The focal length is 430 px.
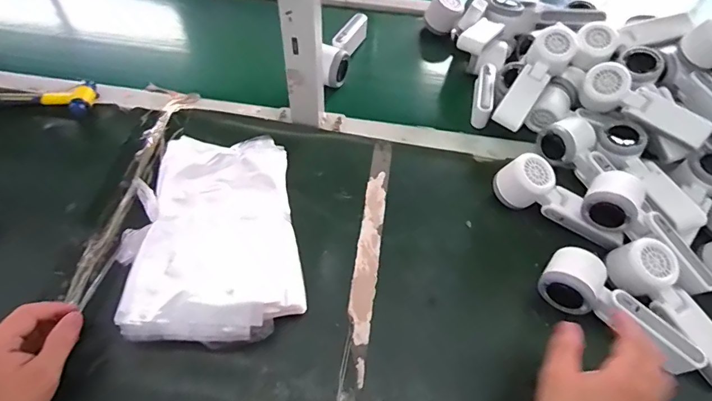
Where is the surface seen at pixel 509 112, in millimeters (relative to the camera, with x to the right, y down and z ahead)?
(214, -123, 595)

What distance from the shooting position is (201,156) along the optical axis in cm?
51.5

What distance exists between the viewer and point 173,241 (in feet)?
1.49

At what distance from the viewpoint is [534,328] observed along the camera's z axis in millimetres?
476

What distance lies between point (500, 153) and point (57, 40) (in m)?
1.99

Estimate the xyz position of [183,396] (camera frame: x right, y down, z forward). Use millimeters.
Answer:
(-173, 198, 430)

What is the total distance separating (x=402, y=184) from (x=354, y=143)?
0.09m

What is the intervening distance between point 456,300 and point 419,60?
44.6cm

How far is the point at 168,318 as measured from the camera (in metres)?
0.43

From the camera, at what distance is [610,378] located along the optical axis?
33.9 cm

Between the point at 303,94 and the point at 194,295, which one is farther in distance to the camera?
the point at 303,94

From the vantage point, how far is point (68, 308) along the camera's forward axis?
416 mm

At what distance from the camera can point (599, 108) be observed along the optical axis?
23.71 inches

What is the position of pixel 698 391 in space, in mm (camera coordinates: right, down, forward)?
(367, 204, 457)

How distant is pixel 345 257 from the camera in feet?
1.69

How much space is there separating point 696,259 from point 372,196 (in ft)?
1.26

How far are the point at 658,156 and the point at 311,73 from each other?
490 millimetres

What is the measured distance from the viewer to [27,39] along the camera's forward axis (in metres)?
1.83

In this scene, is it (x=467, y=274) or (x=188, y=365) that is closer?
(x=188, y=365)

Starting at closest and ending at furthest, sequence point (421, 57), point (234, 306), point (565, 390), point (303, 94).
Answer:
point (565, 390) < point (234, 306) < point (303, 94) < point (421, 57)

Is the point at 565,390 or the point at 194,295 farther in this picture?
the point at 194,295

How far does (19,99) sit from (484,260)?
686 millimetres

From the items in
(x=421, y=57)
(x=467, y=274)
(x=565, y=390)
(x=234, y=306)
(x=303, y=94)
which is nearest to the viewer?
(x=565, y=390)
